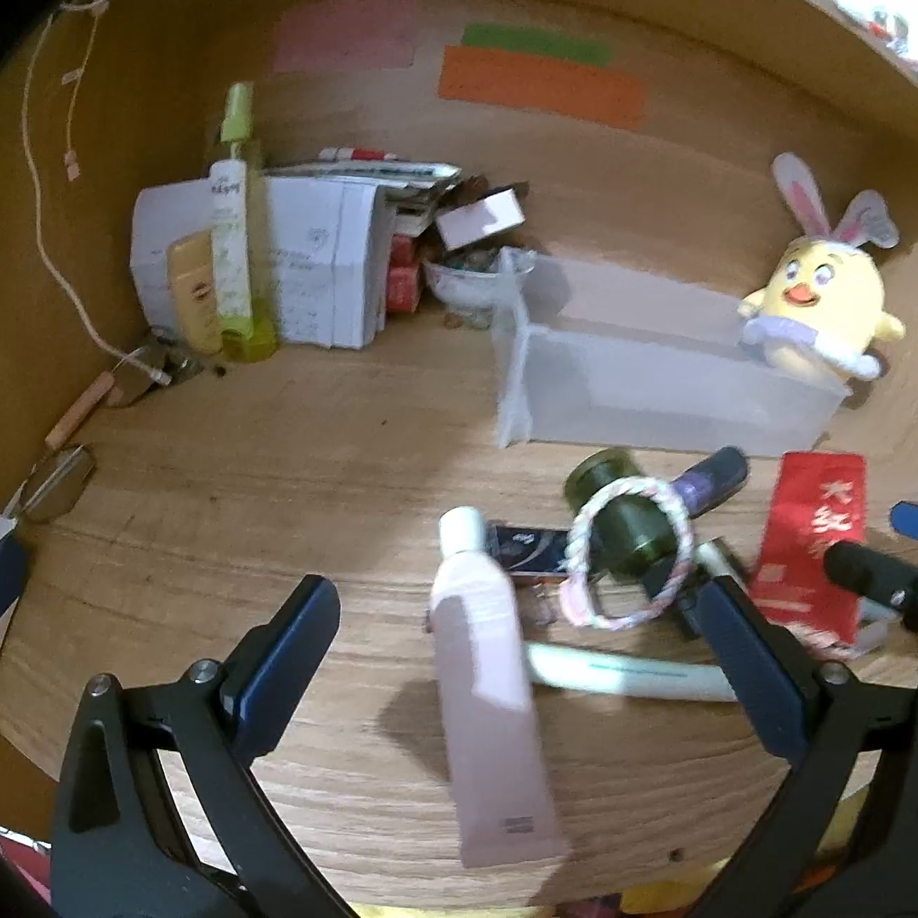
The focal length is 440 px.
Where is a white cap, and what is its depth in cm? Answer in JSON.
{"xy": [461, 527], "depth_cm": 18.2}
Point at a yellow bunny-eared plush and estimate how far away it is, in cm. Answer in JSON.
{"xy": [826, 284], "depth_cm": 33.9}
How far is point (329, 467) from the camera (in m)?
0.222
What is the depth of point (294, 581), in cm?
16.7
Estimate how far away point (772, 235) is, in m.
0.417
